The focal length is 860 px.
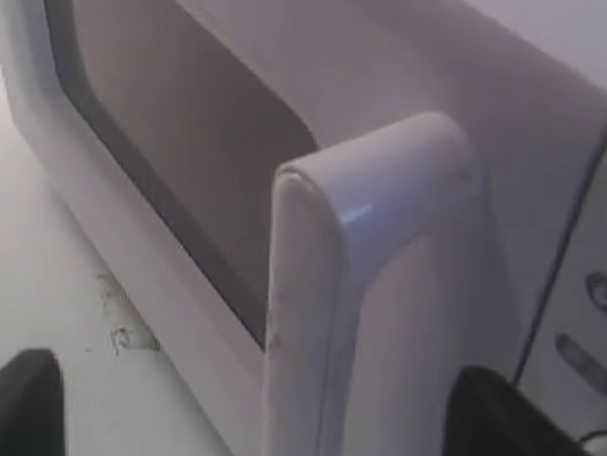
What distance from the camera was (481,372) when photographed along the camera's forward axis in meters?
0.116

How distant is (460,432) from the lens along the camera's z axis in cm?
11.1

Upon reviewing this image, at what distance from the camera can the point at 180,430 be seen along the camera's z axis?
0.356 m

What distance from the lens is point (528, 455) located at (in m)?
0.094

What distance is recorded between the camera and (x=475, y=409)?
0.348ft

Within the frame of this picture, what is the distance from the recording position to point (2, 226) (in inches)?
17.20

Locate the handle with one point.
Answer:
(305, 389)

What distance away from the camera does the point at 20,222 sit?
1.437 ft
